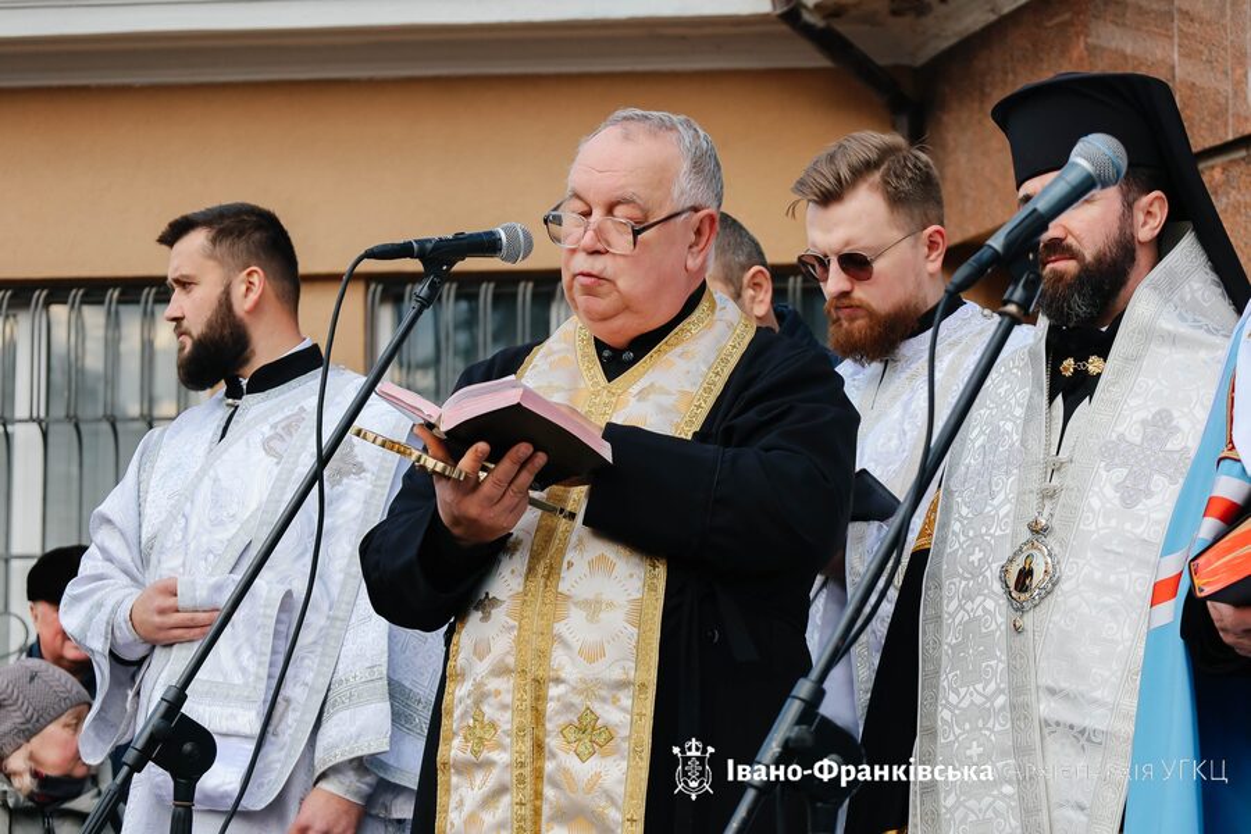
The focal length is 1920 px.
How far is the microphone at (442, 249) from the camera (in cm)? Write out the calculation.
Edge pixels: (369, 248), (533, 248)
Actual size across the line of sight ≈ 33.3 cm
Size in pixels = 533 - 369 = 164 px
Depth = focal length · actual size / size in pixels = 1920 · 33.3 / 164 = 389.9 cm
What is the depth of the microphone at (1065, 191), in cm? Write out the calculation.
Edge pixels: (960, 293), (1115, 137)
Actual size across the line of sight ≈ 35.7 cm
Size in pixels = √((1115 - 960)² + (293 - 137)²) = 220 px
Depth = focal length · actual size / size in pixels = 1920 · 35.7 / 220 = 311.6 cm
